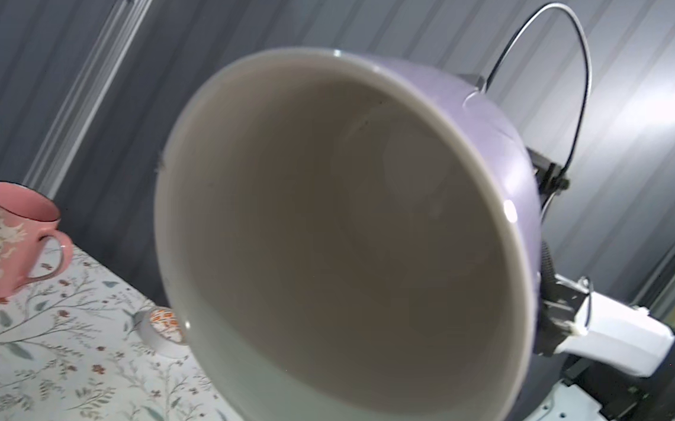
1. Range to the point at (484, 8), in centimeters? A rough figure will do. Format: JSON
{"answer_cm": 69}
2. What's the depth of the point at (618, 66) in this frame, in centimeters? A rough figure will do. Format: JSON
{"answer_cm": 69}
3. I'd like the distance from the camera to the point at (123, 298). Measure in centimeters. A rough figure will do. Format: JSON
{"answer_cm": 66}
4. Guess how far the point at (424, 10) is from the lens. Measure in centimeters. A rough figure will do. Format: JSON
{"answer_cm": 70}
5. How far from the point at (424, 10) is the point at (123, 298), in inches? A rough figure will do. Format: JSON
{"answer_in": 27}
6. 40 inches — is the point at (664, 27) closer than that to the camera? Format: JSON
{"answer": true}
